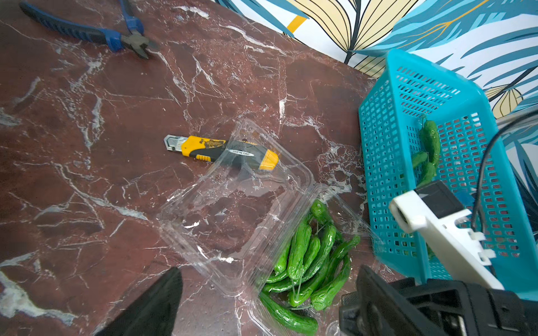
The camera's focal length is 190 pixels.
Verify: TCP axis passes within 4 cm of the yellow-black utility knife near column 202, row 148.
no
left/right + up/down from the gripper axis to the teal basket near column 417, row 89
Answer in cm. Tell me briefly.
Move the gripper 29.2 cm right and 5.0 cm up.
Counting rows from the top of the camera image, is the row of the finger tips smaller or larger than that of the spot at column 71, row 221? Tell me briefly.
The row number is larger for the finger tips.
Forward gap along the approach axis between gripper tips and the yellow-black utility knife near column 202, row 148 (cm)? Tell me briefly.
Roughly 17.6 cm.
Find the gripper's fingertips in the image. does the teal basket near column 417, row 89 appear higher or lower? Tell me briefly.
In the image, the teal basket near column 417, row 89 appears higher than the gripper's fingertips.
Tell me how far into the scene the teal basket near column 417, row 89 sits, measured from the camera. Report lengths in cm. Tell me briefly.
36.8 cm, roughly.
